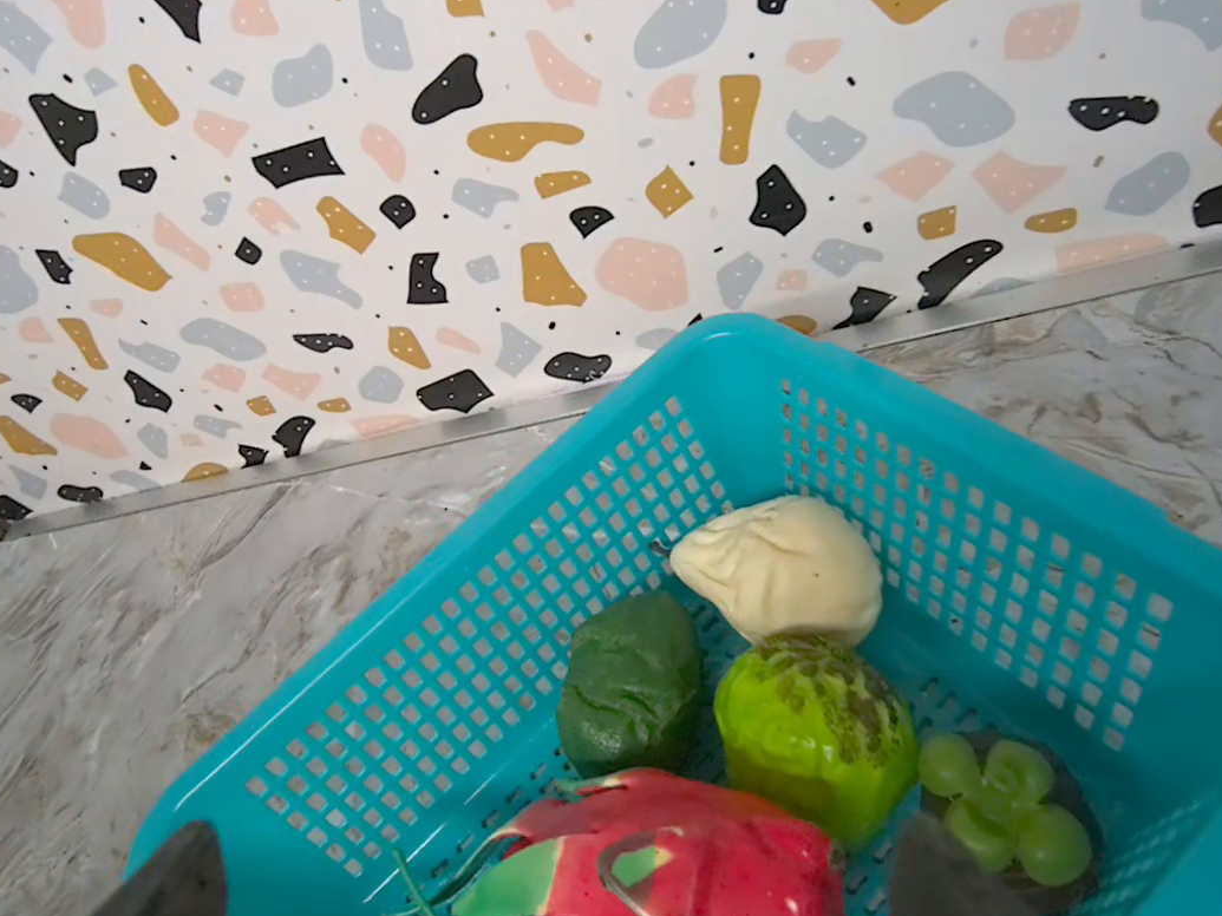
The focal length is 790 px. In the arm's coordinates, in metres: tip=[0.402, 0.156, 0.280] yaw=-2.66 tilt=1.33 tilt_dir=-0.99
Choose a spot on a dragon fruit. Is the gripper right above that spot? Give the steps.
Dragon fruit: pixel (680, 907)
Spot straight below the gripper: below the picture
Offset right in the picture ≈ -0.026 m
Offset up in the picture ≈ 0.044 m
Picture right, in the arm's axes = (cos(yaw), sin(yaw)) = (cos(-2.66), sin(-2.66)) = (-0.886, -0.463)
Picture up, in the arm's axes = (-sin(yaw), cos(yaw)) = (0.463, -0.886)
Move = offset right × picture right + offset up × picture up = -0.026 × (-0.886, -0.463) + 0.044 × (0.463, -0.886) = (0.043, -0.027) m
Target = tip + move = (0.402, 0.156) + (0.043, -0.027) = (0.445, 0.129) m
Distance to move = √(0.043² + (-0.027)²) = 0.051 m
Lined up (within 0.02 m)? 0.051 ≥ 0.02, so no
